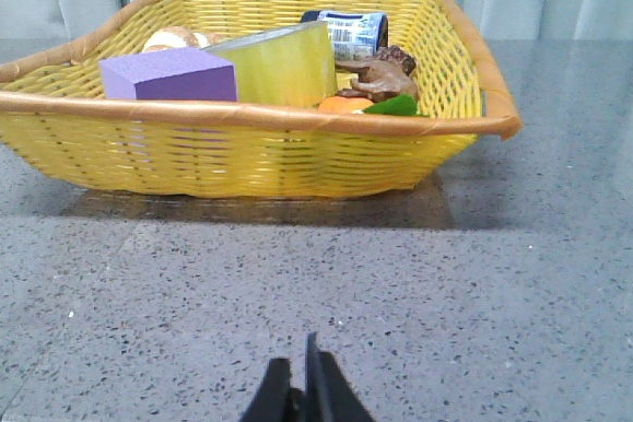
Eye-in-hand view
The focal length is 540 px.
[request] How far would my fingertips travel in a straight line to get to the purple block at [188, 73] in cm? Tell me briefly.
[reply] Estimated at 23 cm.
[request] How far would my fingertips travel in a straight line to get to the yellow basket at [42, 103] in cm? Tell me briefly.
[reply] Estimated at 22 cm.
